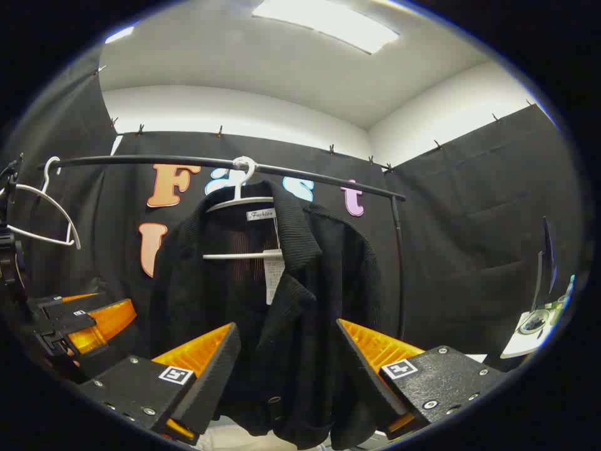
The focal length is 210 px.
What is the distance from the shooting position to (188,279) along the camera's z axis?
271 mm

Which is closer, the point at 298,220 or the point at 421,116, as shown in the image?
the point at 298,220

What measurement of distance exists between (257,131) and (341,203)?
1289mm

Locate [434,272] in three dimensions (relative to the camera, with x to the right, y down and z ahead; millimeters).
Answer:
(979, 367, 1178)

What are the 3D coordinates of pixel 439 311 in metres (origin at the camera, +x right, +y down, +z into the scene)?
(1.000, 0.665, 1.036)

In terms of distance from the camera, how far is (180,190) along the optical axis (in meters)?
0.959

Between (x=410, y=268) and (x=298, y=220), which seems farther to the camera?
(x=410, y=268)

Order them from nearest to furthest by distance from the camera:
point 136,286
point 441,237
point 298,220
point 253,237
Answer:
point 298,220 < point 253,237 < point 136,286 < point 441,237

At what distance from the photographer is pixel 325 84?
1.902 meters

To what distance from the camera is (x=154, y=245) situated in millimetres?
840

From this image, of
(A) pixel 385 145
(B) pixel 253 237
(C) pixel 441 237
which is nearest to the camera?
(B) pixel 253 237

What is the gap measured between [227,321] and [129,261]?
2.975 feet

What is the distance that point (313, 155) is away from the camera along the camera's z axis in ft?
4.675

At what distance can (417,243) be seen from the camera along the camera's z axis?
1.364 metres

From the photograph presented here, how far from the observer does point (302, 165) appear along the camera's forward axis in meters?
1.347

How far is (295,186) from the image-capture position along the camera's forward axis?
1290mm

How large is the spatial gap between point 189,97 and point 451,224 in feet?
9.275

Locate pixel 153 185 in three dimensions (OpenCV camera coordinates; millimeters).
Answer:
(-827, -270, 892)

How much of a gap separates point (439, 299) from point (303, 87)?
2822 millimetres

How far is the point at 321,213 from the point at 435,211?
4.477 ft

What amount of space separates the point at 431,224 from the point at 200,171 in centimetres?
161.4

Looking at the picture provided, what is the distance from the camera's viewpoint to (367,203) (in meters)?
1.502
